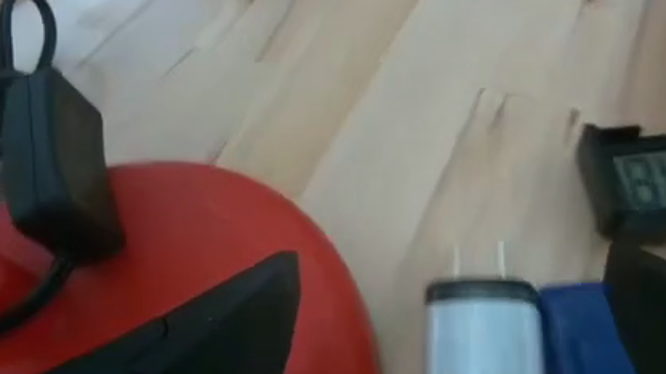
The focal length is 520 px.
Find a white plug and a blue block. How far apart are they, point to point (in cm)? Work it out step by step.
White plug: at (481, 355), depth ≈ 11.8 cm
Blue block: at (585, 371), depth ≈ 12.7 cm
Difference in the image plane ≈ 2.8 cm
Depth difference = 12.7 − 11.8 = 0.9 cm
Straight-line distance = √(difference in the image plane² + depth difference²) = √(2.8² + 0.9²) = 2.9 cm
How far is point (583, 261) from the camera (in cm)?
16.1
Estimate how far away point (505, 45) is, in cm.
21.9
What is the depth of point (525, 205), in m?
0.17
